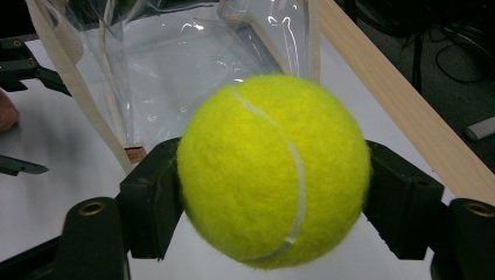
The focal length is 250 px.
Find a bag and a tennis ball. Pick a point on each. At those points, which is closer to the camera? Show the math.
Bag: pixel (145, 55), depth: about 38.2 cm
Tennis ball: pixel (273, 153), depth: about 6.7 cm
Comparison: 6.7 < 38.2
Closer: tennis ball
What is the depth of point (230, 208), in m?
0.070
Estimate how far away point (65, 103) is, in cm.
33.2
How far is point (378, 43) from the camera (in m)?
1.402
